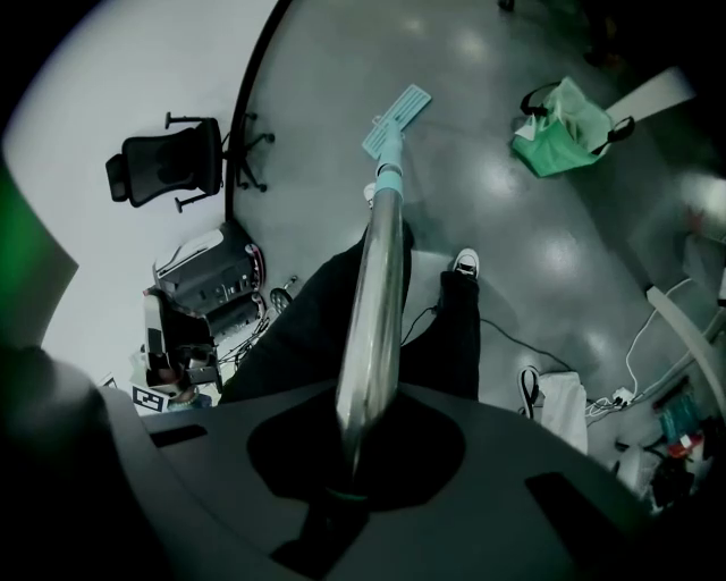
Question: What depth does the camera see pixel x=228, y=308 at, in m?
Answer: 1.908 m.

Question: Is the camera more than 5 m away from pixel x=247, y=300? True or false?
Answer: False.

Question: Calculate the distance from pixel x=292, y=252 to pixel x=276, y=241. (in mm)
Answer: 230 mm.

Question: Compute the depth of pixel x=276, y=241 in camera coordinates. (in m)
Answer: 1.370 m.

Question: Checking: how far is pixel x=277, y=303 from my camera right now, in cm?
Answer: 140.7 cm.

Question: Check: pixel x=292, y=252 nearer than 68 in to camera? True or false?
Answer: True.

